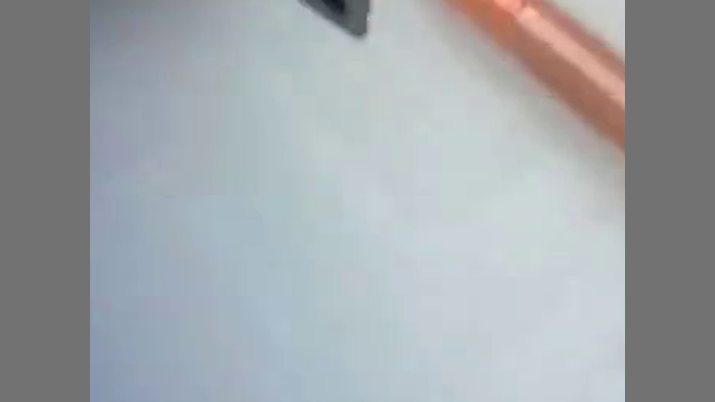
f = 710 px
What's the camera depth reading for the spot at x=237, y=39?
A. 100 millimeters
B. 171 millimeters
B
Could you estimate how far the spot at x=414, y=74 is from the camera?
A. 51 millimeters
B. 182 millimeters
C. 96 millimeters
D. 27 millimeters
B
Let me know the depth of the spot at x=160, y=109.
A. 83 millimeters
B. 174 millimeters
B
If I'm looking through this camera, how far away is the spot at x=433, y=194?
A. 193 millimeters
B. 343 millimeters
A
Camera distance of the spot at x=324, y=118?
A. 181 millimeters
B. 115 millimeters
A
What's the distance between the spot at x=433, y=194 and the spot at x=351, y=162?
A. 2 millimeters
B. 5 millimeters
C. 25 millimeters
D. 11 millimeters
C
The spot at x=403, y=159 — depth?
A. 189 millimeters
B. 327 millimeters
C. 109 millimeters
A
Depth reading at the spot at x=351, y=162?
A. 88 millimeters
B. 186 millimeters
B
